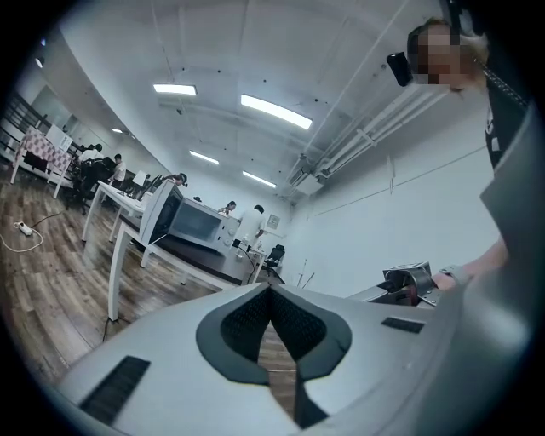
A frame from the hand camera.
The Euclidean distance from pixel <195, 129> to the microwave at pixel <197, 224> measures 434 centimeters.
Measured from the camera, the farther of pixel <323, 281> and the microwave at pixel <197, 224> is pixel <323, 281>.
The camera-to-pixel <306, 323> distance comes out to 6 centimeters.
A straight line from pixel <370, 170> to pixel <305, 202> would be 273 centimeters long.
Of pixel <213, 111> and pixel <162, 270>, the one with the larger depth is pixel <213, 111>.
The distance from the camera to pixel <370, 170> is 187 centimeters.
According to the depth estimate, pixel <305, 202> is 453 centimeters from the camera.
